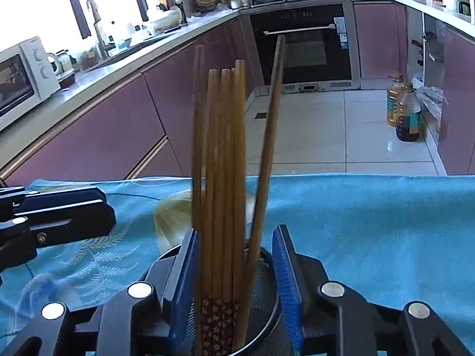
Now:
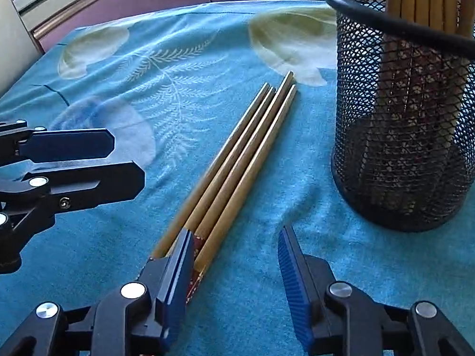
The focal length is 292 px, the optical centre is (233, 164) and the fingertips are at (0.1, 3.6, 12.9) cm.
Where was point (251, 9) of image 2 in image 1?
[159, 193]
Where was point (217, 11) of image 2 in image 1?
[134, 193]
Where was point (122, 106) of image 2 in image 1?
[68, 290]
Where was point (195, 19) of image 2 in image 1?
[117, 202]
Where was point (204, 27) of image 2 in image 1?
[123, 214]
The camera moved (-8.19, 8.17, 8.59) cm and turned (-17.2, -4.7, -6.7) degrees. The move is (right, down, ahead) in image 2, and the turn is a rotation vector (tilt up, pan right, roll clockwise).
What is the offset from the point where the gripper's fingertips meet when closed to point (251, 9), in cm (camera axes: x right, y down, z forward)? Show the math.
In image 1: (159, 193)
Lens distortion: too large to triangulate
Depth ≈ 27.9 cm
Right of the camera ≈ 1.9 cm
Down from the camera ≈ -16.5 cm
From the fingertips = (right, down, depth) - fingertips = (1.9, -16.5, 27.9) - (0.1, 3.6, 12.9) = (1.8, -20.1, 15.0) cm
Between the fingers? no
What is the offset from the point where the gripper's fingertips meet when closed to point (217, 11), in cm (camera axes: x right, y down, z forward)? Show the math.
In image 1: (134, 193)
Lens distortion: too large to triangulate
Depth ≈ 29.5 cm
Right of the camera ≈ -1.8 cm
Down from the camera ≈ -17.3 cm
From the fingertips = (right, down, depth) - fingertips = (-1.8, -17.3, 29.5) - (0.1, 3.6, 12.9) = (-1.9, -20.9, 16.6) cm
Between the fingers? no
